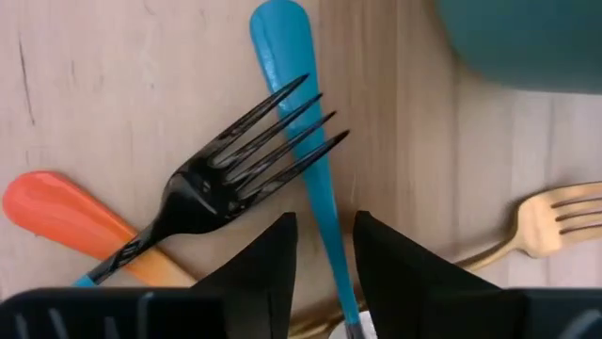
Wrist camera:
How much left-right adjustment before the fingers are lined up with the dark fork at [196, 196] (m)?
Left 0.044 m.
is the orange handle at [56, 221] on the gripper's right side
No.
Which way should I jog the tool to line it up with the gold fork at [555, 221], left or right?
Right.
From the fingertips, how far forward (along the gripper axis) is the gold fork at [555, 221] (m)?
0.006 m.
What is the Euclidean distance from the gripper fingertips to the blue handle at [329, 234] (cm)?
0.4 cm.
